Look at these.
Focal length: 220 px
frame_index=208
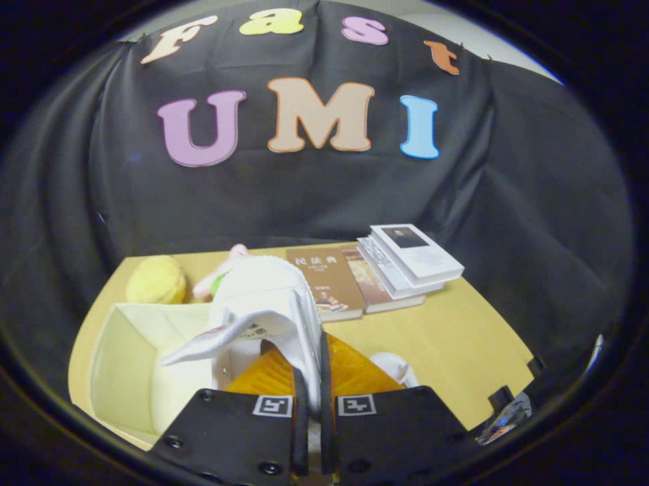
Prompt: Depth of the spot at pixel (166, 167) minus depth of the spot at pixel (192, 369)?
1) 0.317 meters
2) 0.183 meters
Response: 1) 0.317 meters

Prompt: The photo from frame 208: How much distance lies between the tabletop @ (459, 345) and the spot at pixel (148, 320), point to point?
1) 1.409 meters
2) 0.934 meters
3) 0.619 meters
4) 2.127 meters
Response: 3) 0.619 meters

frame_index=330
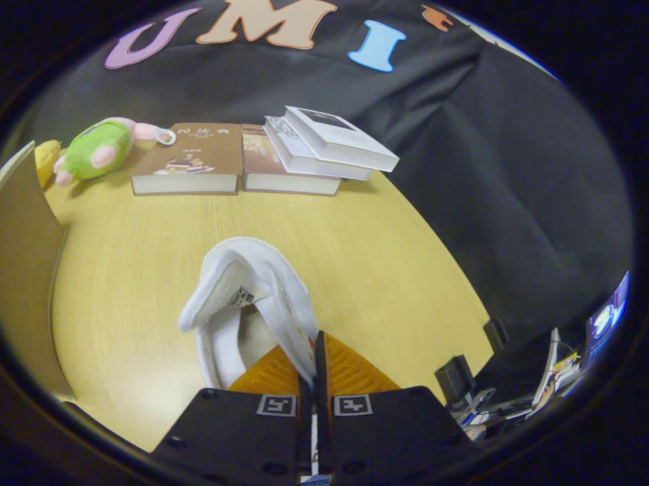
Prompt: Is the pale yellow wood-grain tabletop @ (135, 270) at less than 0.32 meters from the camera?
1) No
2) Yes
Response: 2) Yes

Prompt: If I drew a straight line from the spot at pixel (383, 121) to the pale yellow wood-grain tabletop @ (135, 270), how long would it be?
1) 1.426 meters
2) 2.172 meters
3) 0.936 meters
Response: 3) 0.936 meters

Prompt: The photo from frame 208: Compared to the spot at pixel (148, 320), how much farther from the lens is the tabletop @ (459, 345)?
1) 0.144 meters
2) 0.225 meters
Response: 1) 0.144 meters

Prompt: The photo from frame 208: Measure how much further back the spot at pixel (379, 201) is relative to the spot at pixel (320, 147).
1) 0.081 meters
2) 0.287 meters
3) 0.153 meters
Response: 3) 0.153 meters

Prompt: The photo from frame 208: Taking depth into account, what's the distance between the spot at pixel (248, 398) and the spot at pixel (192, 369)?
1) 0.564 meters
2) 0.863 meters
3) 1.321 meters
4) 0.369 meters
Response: 4) 0.369 meters

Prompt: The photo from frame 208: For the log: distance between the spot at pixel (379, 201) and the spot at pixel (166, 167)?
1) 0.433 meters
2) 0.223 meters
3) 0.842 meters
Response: 3) 0.842 meters

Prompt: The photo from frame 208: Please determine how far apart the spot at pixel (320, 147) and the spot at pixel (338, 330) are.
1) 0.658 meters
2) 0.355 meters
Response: 1) 0.658 meters

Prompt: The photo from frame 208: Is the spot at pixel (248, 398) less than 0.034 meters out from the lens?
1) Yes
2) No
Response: 2) No

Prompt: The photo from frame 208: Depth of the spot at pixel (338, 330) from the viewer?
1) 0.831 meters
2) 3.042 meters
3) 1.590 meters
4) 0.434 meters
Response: 4) 0.434 meters

